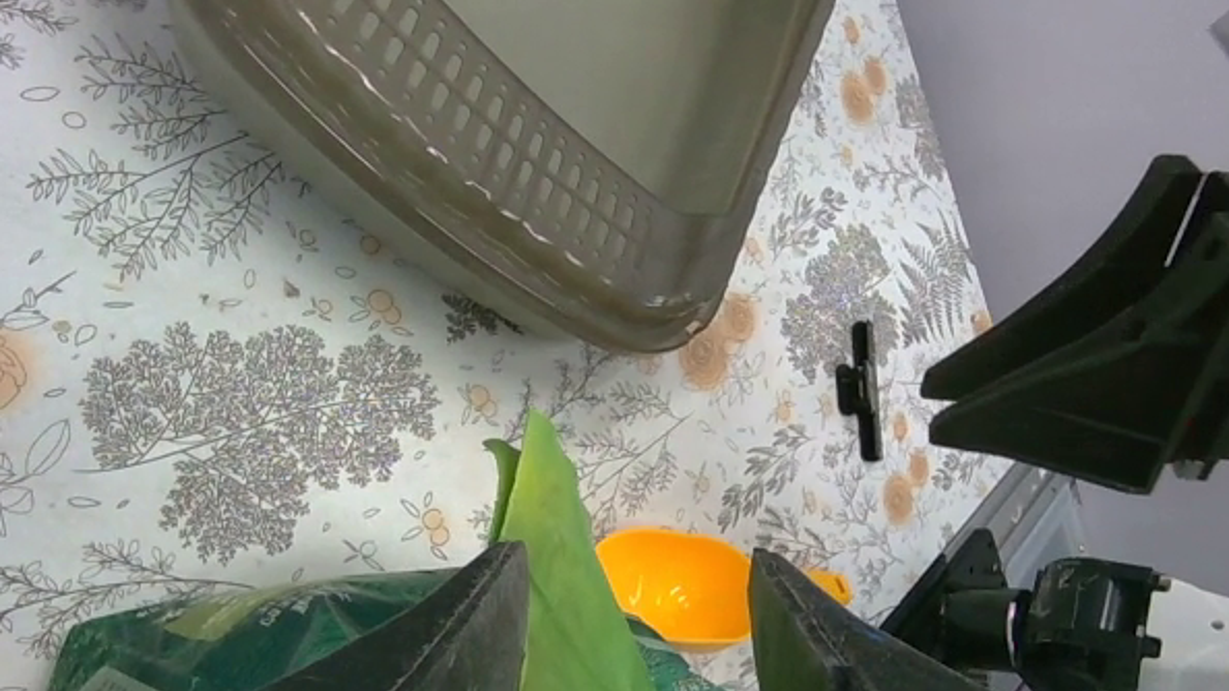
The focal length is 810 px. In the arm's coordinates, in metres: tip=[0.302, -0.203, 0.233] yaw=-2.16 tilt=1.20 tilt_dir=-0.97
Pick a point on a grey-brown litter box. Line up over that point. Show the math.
Grey-brown litter box: pixel (563, 149)
Where the gripper would land: (256, 582)
Gap right in the image ≈ 0.076 m
Gap up in the image ≈ 0.171 m
Image right, in the arm's axes = (cos(yaw), sin(yaw)) = (cos(-2.16), sin(-2.16)) = (-0.556, -0.831)
Image up, in the arm's axes = (-sin(yaw), cos(yaw)) = (0.831, -0.556)
Move = gap right · image right + gap up · image up = 0.076 · (-0.556, -0.831) + 0.171 · (0.831, -0.556) = (0.100, -0.158) m
New position = tip + move = (0.302, -0.203) + (0.100, -0.158) = (0.402, -0.361) m
Length of the move = √(0.100² + (-0.158)²) = 0.187 m
Lined up already (within 0.02 m)? 0.187 ≥ 0.02, so no
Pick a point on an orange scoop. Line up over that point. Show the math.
Orange scoop: pixel (683, 582)
Where the gripper would land: (256, 582)
Gap right in the image ≈ 0.189 m
Gap up in the image ≈ 0.004 m
Image right, in the arm's axes = (cos(yaw), sin(yaw)) = (cos(-2.16), sin(-2.16)) = (-0.556, -0.831)
Image up, in the arm's axes = (-sin(yaw), cos(yaw)) = (0.831, -0.556)
Move = gap right · image right + gap up · image up = 0.189 · (-0.556, -0.831) + 0.004 · (0.831, -0.556) = (-0.102, -0.159) m
New position = tip + move = (0.302, -0.203) + (-0.102, -0.159) = (0.200, -0.362) m
Length of the move = √((-0.102)² + (-0.159)²) = 0.189 m
Lined up already (within 0.02 m)? 0.189 ≥ 0.02, so no
